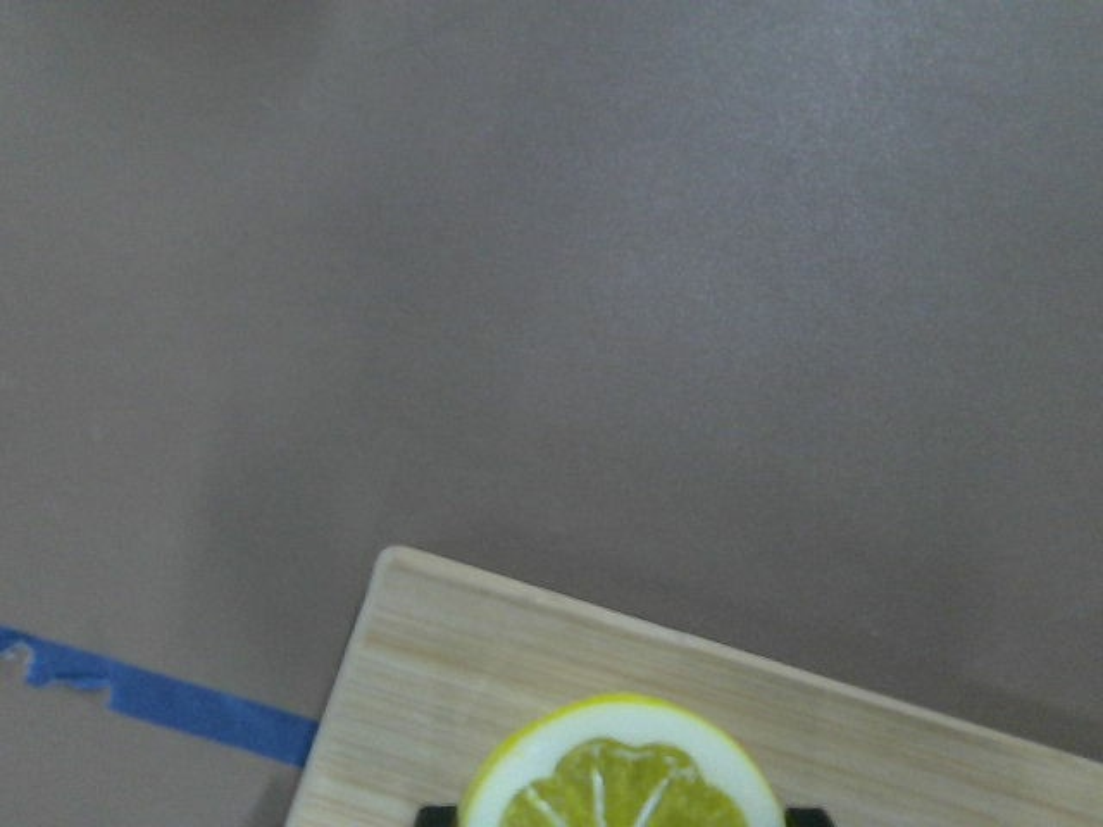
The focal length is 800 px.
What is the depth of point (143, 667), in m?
0.17
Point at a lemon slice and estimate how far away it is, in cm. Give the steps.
Location: (614, 758)
Endpoints: (486, 760), (750, 760)
Size in the image = 750 − 486 = 264 px
Real size ≈ 4.4 cm
Depth = focal length × real size / size in the image = 800 × 4.4 / 264 = 13.3 cm
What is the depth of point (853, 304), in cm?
19.6
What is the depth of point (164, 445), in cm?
18.5
